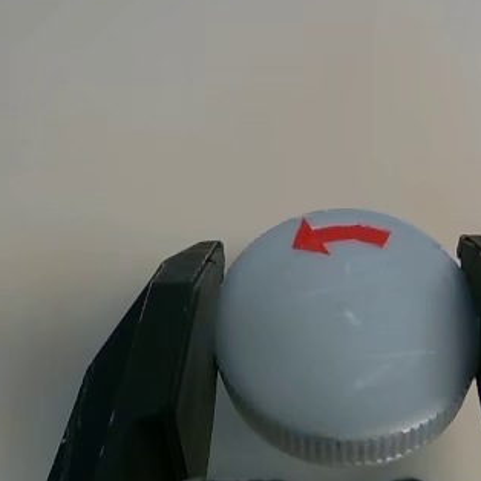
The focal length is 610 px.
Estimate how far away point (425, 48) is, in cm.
23.0
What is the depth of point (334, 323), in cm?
10.4
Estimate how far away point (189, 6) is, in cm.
26.7
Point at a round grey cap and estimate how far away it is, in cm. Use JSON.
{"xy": [345, 333], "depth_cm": 10.3}
